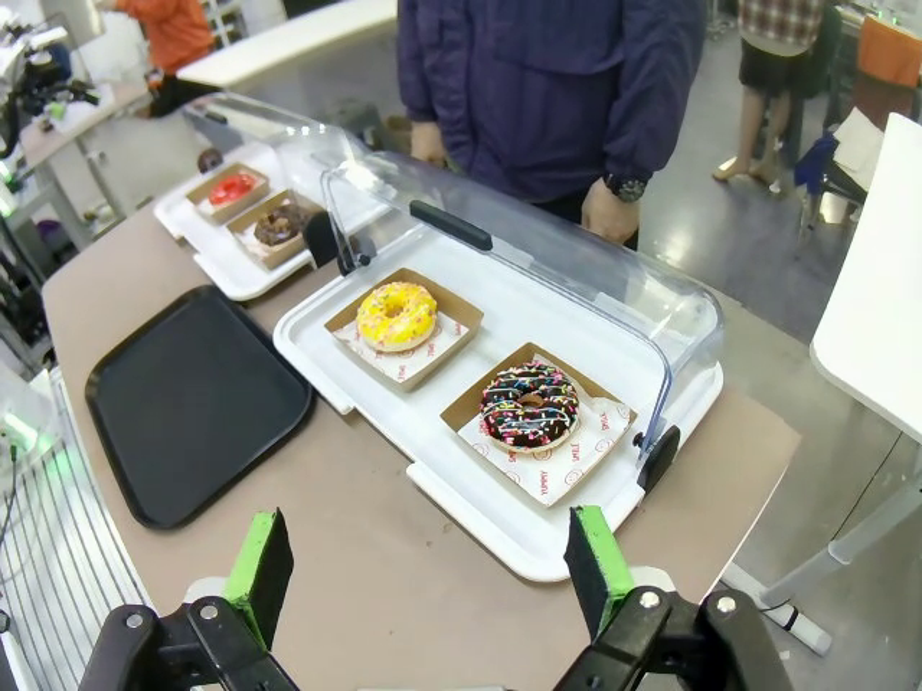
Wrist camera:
Is the yellow donut at 396,315 more than 0.12 metres in width?
1) Yes
2) No
=> 2
What's the camera's distance to the yellow donut at 396,315?
1) 0.294 metres
2) 0.591 metres
=> 2
Find the distance between the black tray at 192,402 and the camera.
1) 0.588 metres
2) 1.258 metres
=> 1
